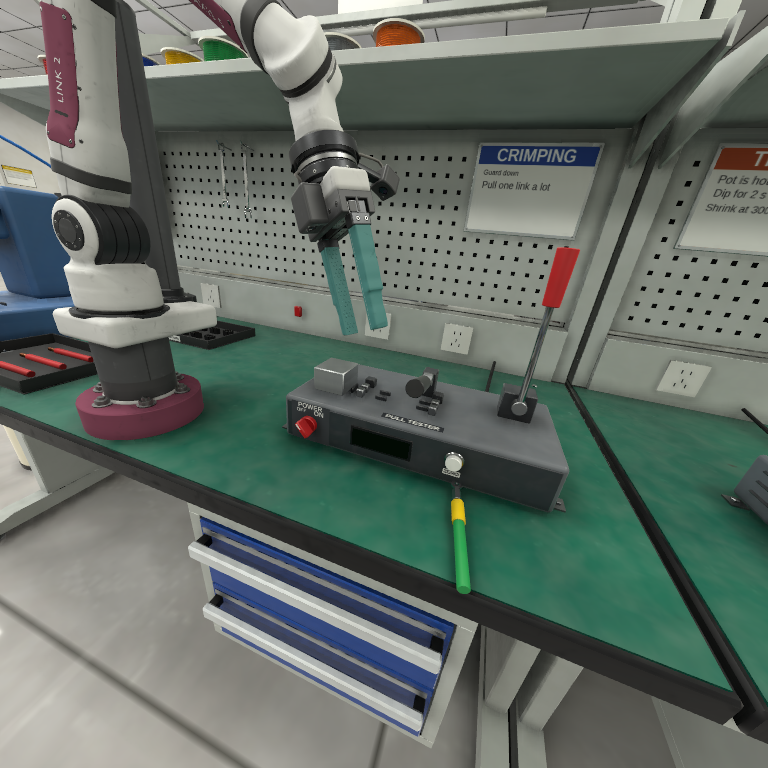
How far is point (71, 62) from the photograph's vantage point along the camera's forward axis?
1.069 ft

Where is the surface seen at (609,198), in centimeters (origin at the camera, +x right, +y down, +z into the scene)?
(54.8, -45.1, 73.5)

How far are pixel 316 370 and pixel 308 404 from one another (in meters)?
0.06

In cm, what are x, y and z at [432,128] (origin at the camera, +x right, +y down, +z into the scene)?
(13.1, -68.8, 81.3)

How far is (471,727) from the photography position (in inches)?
30.33

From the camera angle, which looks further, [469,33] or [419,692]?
[469,33]

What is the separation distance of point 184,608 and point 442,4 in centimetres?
217.0

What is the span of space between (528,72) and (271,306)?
3.040 ft

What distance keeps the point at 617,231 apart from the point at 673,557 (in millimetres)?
717

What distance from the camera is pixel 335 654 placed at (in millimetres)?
494

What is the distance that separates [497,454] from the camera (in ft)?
1.31

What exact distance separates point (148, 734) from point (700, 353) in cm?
161.2

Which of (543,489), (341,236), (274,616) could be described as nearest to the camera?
(341,236)

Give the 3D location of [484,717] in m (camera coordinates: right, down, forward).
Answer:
(0.242, 0.803, 0.728)

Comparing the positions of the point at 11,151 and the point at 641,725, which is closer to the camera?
the point at 641,725

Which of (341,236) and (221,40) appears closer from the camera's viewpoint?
(341,236)

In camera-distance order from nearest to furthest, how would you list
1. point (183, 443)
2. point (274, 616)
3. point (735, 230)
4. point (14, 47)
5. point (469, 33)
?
1. point (183, 443)
2. point (274, 616)
3. point (735, 230)
4. point (469, 33)
5. point (14, 47)

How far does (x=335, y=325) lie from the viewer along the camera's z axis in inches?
41.59

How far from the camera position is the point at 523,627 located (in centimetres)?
29.2

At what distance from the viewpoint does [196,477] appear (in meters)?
0.41

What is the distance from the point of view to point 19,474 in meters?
1.37

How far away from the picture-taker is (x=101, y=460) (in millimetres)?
452

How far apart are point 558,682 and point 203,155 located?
5.811 feet
